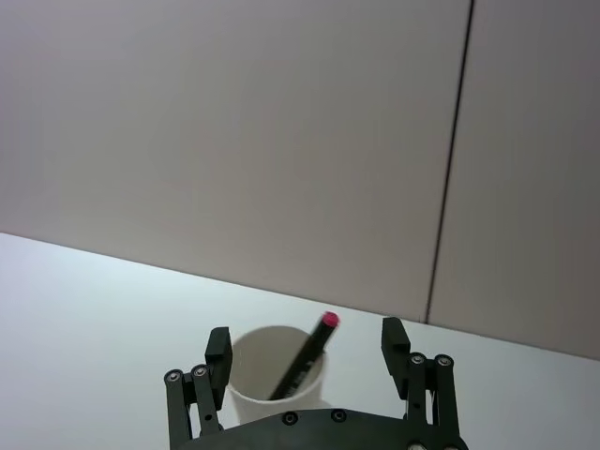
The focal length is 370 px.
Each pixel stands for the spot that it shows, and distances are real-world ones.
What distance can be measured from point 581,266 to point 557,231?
0.053m

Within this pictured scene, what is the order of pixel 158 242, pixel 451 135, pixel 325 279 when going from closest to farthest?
pixel 451 135 < pixel 325 279 < pixel 158 242

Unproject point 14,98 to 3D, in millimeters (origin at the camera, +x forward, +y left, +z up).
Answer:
(554, 431, 192)

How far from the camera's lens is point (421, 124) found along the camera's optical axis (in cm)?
38.7

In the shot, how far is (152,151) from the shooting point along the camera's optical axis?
1.705 ft

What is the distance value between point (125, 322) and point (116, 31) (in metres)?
0.377

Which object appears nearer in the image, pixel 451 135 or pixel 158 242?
pixel 451 135

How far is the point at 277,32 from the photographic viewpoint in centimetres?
39.0

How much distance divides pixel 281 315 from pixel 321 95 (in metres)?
0.292

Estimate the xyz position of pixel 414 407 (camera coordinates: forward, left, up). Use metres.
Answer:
(0.126, -0.040, -0.062)

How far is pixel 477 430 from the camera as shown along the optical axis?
363 millimetres

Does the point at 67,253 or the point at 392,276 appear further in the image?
the point at 67,253

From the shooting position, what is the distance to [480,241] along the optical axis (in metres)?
0.427

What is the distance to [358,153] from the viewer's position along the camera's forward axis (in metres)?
0.425

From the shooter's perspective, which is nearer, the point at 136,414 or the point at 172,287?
the point at 136,414

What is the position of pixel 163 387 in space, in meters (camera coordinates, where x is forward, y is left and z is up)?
(0.416, 0.153, -0.184)

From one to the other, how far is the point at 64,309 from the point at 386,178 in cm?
48.6

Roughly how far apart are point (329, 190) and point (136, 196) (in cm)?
31.1

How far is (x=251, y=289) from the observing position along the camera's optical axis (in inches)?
22.16

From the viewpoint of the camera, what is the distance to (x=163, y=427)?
37.9 centimetres

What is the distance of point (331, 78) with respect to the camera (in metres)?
0.395

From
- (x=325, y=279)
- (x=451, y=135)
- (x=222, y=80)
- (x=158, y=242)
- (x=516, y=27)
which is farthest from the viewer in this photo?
(x=158, y=242)

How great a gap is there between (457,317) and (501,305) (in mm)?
55
